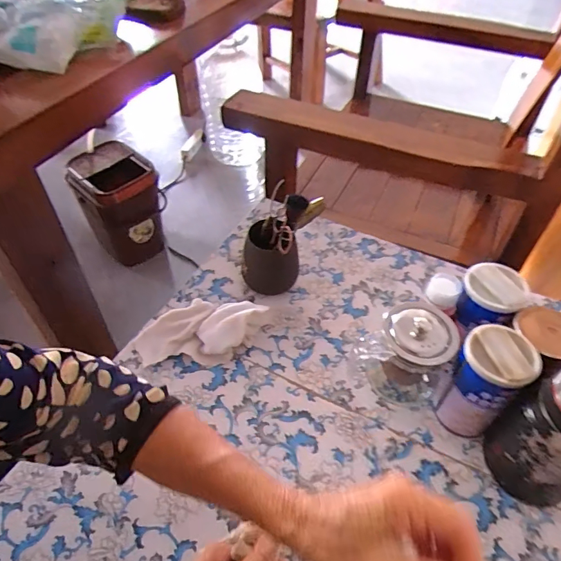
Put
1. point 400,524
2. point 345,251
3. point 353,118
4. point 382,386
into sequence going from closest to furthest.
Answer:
1. point 400,524
2. point 382,386
3. point 345,251
4. point 353,118

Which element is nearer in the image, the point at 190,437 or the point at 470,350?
the point at 190,437

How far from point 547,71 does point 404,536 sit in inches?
36.58

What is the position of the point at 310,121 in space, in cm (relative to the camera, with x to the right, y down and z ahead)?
(5.0, -26.8, 73.9)

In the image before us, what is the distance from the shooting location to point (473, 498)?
1.447ft

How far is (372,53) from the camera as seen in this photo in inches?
49.75

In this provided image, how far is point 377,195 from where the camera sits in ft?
3.231

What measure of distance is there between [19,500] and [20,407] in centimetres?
21.7

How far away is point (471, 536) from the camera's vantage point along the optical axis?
0.825 feet

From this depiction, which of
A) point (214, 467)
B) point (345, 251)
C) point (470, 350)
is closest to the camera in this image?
point (214, 467)

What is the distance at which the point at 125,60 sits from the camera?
0.801 meters

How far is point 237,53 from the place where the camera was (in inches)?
59.12

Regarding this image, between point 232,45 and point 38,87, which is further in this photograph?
point 232,45

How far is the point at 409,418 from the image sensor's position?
1.627 feet

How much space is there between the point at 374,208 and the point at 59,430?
78.7 centimetres

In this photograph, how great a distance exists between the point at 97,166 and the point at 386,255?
0.968 metres

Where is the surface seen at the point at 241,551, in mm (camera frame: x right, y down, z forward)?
(-32, 223, 363)

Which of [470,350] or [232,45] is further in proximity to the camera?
[232,45]

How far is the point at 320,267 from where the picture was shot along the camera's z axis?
2.143 ft

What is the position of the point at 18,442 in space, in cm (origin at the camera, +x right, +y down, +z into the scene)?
(-17.5, 10.8, 29.3)

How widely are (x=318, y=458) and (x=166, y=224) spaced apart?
1.188 meters

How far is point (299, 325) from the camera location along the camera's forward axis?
0.580 meters

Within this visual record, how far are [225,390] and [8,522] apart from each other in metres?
0.238
